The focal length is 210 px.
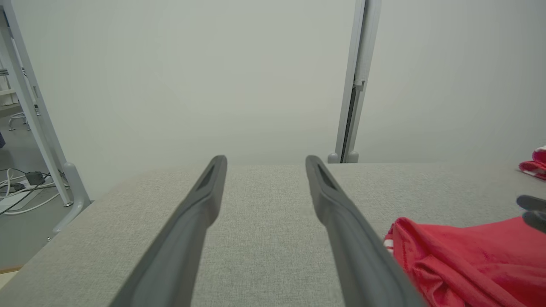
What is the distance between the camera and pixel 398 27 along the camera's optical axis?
0.638 meters

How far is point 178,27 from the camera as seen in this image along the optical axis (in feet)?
2.011

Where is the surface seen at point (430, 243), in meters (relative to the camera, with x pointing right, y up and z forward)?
(0.157, -0.095, 0.197)

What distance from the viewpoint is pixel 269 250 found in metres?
0.248

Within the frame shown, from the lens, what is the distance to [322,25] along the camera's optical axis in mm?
624

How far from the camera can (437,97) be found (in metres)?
0.731

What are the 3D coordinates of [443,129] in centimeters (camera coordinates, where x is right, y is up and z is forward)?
(66.8, 6.5, 78.3)

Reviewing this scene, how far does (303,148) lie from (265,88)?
26.6 centimetres

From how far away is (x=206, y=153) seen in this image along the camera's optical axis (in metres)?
0.782

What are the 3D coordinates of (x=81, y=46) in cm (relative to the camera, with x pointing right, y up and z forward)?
(-58.8, 31.1, 62.0)

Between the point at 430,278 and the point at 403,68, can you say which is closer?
the point at 430,278

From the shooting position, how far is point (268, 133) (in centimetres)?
75.9

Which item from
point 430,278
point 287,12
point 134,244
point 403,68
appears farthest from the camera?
point 403,68

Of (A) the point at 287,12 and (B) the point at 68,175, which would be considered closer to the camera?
(A) the point at 287,12

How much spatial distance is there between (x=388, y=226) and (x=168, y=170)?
43.5cm

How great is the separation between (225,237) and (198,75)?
0.561 metres

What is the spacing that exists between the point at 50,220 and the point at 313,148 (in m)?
1.112

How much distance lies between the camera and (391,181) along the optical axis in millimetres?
387

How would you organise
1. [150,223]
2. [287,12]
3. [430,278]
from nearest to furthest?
1. [430,278]
2. [150,223]
3. [287,12]

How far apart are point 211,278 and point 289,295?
3.29 inches

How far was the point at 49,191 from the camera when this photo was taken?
974mm

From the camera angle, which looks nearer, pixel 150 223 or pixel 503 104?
pixel 150 223

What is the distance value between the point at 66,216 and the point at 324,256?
1.045m
